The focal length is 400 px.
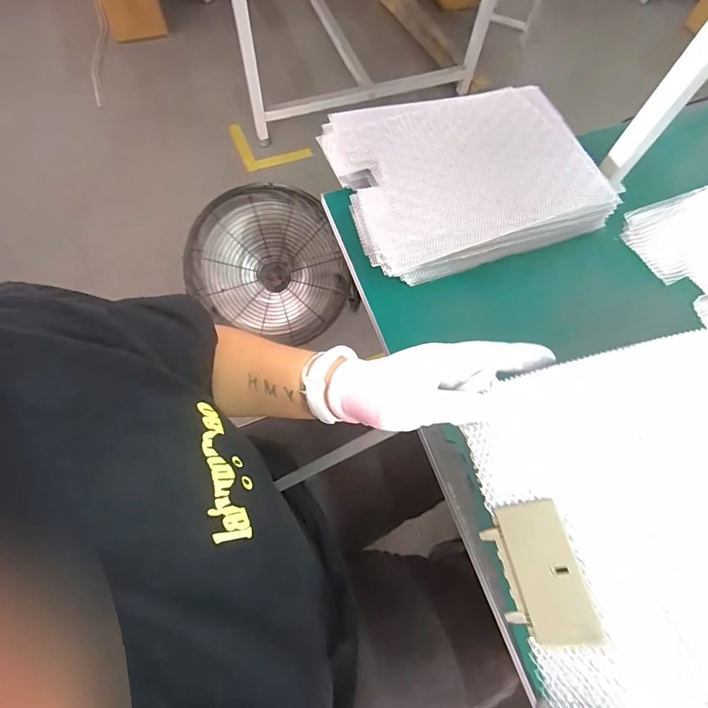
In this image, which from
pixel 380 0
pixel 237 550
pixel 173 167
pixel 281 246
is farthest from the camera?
pixel 380 0

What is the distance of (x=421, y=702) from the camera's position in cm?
48.7

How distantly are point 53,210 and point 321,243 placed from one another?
4.518 ft

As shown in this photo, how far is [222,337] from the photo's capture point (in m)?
0.415

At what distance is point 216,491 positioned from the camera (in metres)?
0.268

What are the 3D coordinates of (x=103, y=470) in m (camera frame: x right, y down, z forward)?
(-0.132, 0.061, 0.212)

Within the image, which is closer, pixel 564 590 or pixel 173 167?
pixel 564 590

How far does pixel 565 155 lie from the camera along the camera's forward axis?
22.70 inches

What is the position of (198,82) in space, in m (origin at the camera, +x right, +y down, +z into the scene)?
(-0.648, -1.135, 1.680)

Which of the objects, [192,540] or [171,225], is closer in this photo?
[192,540]

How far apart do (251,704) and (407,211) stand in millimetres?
501

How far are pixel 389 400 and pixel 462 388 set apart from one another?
57 millimetres

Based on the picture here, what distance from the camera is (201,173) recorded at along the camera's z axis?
1.710 metres

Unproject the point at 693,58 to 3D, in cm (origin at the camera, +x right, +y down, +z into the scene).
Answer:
(39.0, -33.9, 46.1)

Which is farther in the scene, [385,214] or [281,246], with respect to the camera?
[281,246]

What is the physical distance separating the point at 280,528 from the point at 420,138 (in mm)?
535

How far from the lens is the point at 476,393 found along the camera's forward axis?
304mm

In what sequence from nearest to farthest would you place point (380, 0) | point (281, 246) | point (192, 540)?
1. point (192, 540)
2. point (281, 246)
3. point (380, 0)

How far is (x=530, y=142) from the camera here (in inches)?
22.79

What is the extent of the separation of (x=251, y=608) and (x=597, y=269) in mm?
611

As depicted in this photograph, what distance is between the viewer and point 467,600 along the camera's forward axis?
0.569 meters

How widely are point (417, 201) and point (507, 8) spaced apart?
7.498ft

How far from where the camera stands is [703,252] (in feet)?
2.010
